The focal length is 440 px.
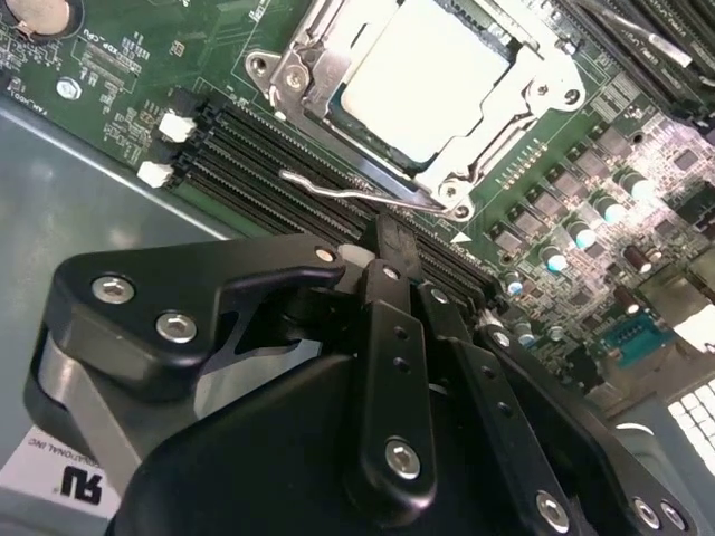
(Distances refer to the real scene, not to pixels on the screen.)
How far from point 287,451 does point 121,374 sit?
2.8 centimetres

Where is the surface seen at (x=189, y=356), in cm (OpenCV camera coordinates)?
(-2.5, 1.4, 6.7)

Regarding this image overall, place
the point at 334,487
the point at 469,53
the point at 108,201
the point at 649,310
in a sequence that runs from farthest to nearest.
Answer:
1. the point at 649,310
2. the point at 108,201
3. the point at 469,53
4. the point at 334,487

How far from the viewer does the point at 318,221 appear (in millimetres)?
182

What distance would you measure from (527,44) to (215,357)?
0.14 m

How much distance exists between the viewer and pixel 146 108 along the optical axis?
0.16 meters

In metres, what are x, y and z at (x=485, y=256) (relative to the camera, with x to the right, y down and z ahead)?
(0.057, -0.004, 0.194)

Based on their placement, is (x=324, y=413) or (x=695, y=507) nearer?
(x=324, y=413)

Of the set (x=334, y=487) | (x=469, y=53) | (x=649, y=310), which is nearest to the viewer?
(x=334, y=487)

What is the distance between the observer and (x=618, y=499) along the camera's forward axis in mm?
78

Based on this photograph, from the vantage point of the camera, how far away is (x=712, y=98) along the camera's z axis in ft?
0.47

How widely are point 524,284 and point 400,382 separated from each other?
140 mm

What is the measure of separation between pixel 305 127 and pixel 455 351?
104 millimetres

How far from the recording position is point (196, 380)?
0.235 ft

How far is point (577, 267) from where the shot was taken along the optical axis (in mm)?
196

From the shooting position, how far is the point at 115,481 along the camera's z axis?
0.214 ft

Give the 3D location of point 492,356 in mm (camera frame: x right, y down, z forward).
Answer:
(31, 21, 101)

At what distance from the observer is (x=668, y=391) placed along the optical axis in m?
0.19

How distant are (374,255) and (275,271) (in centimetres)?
4.7

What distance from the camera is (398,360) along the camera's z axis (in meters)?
0.09

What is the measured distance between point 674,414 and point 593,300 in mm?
56

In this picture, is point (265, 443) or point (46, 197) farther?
point (46, 197)

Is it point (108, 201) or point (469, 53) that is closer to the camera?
point (469, 53)
